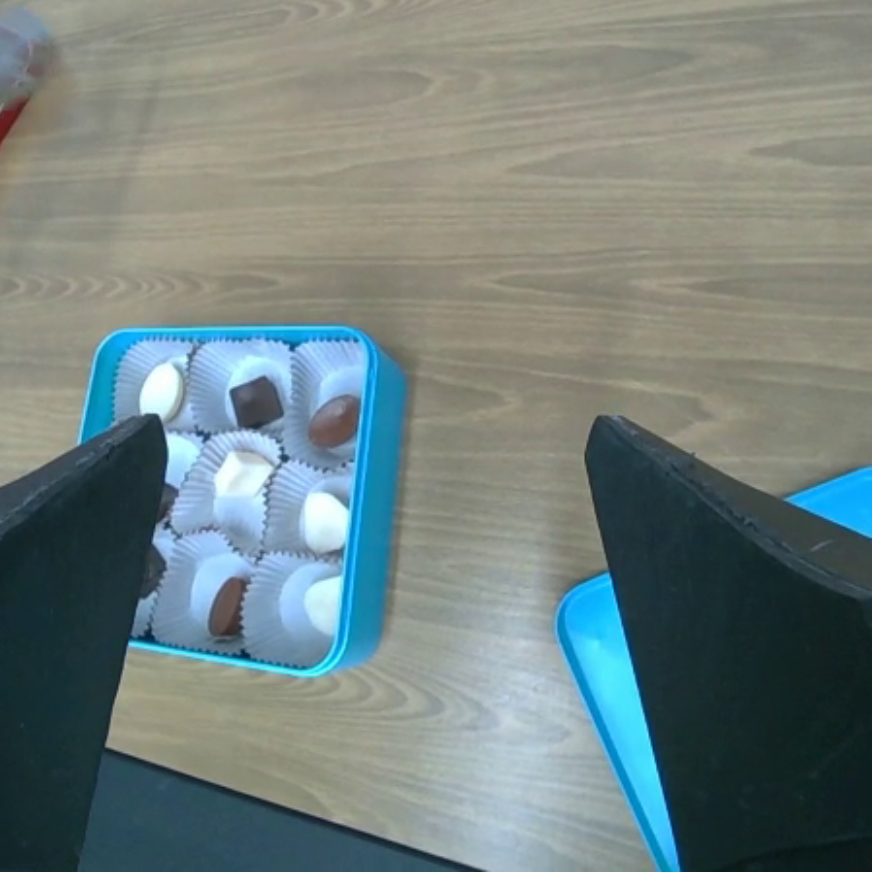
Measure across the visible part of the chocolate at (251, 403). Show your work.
Real span ~ 3.1 cm
Edges: (233, 410), (279, 395)
Span in the image = sqrt((279 - 233)**2 + (410 - 395)**2) = 48 px
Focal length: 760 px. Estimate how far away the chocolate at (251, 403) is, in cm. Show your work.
Depth = focal length * real span / span in the image = 760 * 3.1 / 48 = 49.1 cm
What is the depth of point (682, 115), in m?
0.44
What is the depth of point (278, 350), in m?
0.46
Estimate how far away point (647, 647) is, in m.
0.12
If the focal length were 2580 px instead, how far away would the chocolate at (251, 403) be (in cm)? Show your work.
Depth = focal length * real span / span in the image = 2580 * 3.1 / 48 = 166.6 cm
